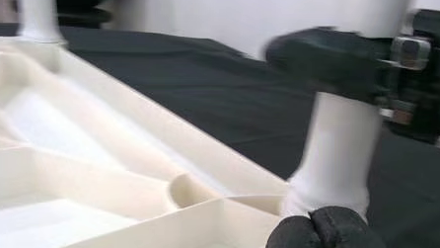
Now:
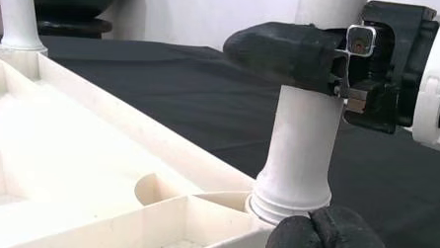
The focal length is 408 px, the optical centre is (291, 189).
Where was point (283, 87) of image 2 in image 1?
[320, 93]
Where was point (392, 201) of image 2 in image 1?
[404, 201]
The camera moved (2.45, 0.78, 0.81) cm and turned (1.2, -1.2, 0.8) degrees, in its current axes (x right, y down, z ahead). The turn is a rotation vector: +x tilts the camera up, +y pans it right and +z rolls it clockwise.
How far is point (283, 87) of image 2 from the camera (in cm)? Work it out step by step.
In image 1: (320, 93)
Lens distortion: small
Without the rotation = (320, 93) rotated by (-1.2, 1.2, -0.8) degrees = (327, 101)
Disparity in x = 327 - 283 = 44 px
Pixels from centre = 327 - 291 = 36 px
Depth = (focal length * move right - pixels from centre * move ahead) / disparity = (408 * 2.45 - 36 * 0.81) / 44 = (999.6 - 29.16) / 44 = 970.44 / 44 = 22.1 cm
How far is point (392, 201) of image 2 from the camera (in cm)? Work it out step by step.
In image 1: (404, 201)
Lens distortion: small
Without the rotation = (404, 201) rotated by (-1.2, 1.2, -0.8) degrees = (414, 208)
Disparity in x = 414 - 392 = 22 px
Pixels from centre = 414 - 291 = 123 px
Depth = (focal length * move right - pixels from centre * move ahead) / disparity = (408 * 2.45 - 123 * 0.81) / 22 = (999.6 - 99.63) / 22 = 899.97 / 22 = 40.9 cm
